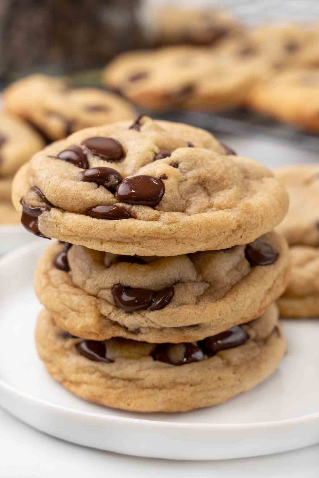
How far is the middle cookie at pixel (161, 291) from the glossy chocolate at pixel (141, 191) in cm? Round it. -> About 3 cm
distance camera the middle cookie at pixel (161, 291)
[cm] Round it. -> About 28 cm
Quick sanity check: the bottom cookie at pixel (163, 365) more than 20 cm out from the camera? -> Yes
What is the distance between point (177, 203) and the stack of cookies at pixel (154, 265), measured point to point in cm? Round it. -> About 2 cm
camera to the cookie on plate at pixel (147, 191) distance pls
[cm] Round it. -> About 27 cm
I want to know how far point (78, 311) is from the camera. [cm] Round it. -> About 29 cm
